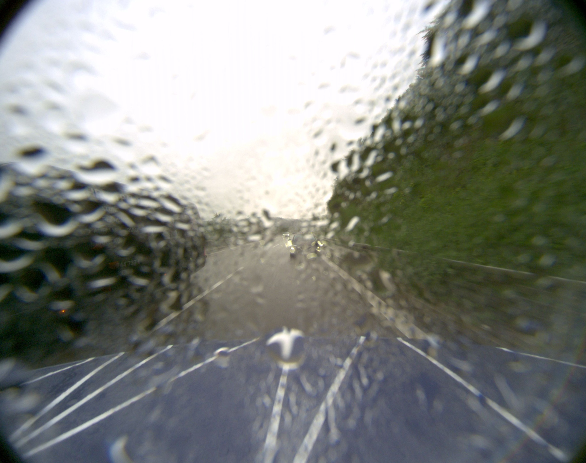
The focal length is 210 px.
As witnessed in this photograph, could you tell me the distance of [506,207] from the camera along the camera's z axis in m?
3.95

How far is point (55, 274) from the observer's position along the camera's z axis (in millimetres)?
2654

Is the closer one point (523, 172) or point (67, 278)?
point (67, 278)

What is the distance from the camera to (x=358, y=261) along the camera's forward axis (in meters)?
8.51

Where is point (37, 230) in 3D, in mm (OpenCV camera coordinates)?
(-3368, -40, 2701)

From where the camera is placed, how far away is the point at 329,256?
44.4 ft

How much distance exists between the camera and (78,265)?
9.46ft

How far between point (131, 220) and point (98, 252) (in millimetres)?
990

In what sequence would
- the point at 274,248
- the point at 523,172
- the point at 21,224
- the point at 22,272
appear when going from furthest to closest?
1. the point at 274,248
2. the point at 523,172
3. the point at 21,224
4. the point at 22,272

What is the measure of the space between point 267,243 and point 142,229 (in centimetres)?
2472

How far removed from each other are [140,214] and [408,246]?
8979mm

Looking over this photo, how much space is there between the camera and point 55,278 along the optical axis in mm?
2551

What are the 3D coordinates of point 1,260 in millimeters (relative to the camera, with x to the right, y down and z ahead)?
(-3275, 296, 2301)

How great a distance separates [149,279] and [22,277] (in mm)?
2030

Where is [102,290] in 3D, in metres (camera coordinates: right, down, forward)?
(-3.04, 0.90, 3.27)

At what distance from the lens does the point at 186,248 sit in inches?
226

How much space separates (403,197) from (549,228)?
1193cm

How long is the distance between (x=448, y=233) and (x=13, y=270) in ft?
31.6

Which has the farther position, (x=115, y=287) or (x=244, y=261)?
(x=244, y=261)

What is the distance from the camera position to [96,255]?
10.6ft

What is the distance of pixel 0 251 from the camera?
236 cm

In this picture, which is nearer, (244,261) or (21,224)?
(21,224)

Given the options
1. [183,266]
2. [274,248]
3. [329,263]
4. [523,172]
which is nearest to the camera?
[183,266]
